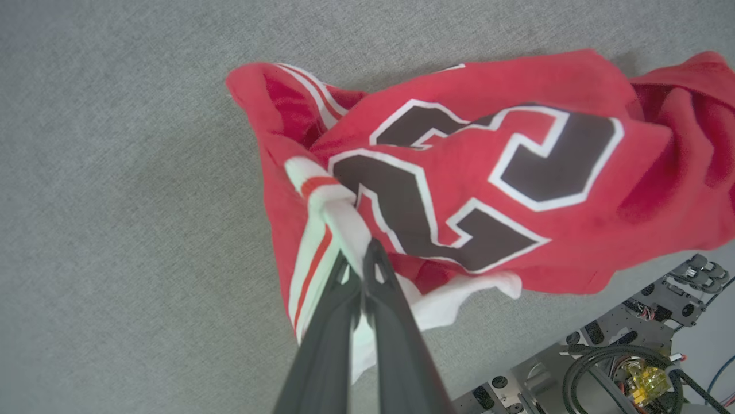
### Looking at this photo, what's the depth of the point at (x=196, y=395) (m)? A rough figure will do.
Depth: 0.23 m.

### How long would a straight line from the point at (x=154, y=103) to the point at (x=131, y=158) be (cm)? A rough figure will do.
They're about 4 cm apart.

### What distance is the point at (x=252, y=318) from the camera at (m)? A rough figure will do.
0.21 m or so.

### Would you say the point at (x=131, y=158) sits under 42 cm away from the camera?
yes

